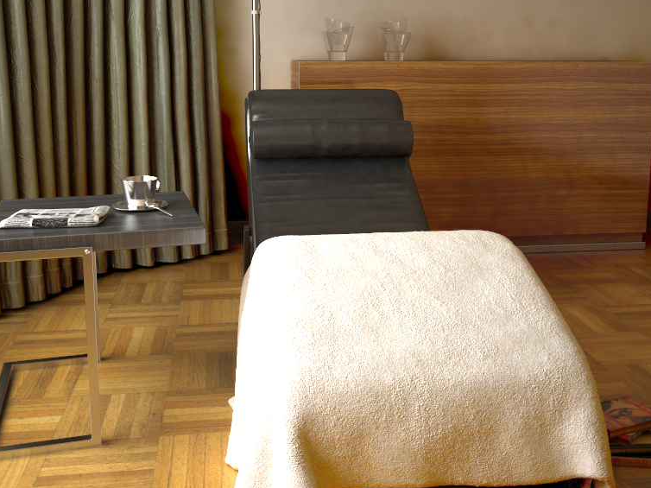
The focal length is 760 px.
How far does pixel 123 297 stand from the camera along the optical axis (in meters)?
2.98

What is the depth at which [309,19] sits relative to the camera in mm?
3638

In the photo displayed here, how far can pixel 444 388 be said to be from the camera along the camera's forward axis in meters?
1.40

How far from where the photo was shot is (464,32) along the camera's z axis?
3.75m

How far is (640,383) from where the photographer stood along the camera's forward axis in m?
2.23

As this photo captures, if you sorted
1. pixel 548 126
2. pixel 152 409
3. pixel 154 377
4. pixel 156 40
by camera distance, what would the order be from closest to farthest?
pixel 152 409 → pixel 154 377 → pixel 156 40 → pixel 548 126

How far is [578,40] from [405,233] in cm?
252

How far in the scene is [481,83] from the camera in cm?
338

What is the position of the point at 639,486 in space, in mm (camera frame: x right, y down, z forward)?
(689, 529, 1728)

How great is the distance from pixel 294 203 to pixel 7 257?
39.7 inches

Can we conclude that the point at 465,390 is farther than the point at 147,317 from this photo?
No

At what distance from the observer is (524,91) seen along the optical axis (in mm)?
3419

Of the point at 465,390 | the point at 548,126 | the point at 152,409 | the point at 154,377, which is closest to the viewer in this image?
the point at 465,390

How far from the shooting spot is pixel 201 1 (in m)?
3.33

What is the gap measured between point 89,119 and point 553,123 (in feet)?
6.72

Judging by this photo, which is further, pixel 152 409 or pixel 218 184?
pixel 218 184

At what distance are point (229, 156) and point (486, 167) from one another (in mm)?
1248

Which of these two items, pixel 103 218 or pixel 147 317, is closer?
pixel 103 218

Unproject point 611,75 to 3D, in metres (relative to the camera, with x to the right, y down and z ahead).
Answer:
(1.32, -0.77, 3.46)

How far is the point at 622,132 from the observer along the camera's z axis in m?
3.53

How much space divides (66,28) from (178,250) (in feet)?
3.54

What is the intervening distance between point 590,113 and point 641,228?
627mm

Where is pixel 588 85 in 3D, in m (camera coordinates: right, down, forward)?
(1.21, -0.73, 3.45)
